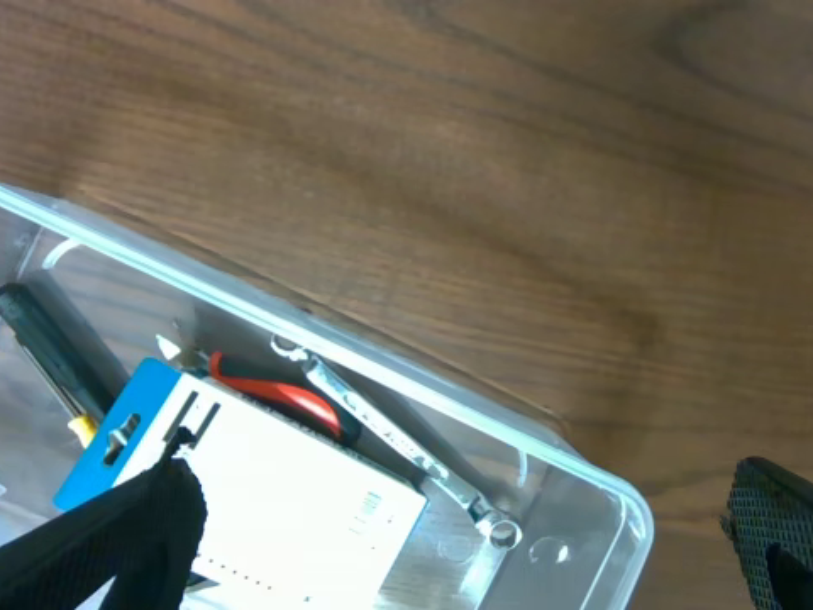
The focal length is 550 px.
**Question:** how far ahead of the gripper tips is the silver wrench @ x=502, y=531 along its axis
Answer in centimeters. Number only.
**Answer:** 15.0

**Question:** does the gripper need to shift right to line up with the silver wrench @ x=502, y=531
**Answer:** yes

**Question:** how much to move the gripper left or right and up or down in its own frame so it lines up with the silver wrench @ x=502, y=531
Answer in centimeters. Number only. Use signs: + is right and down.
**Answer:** (2.2, 16.8)

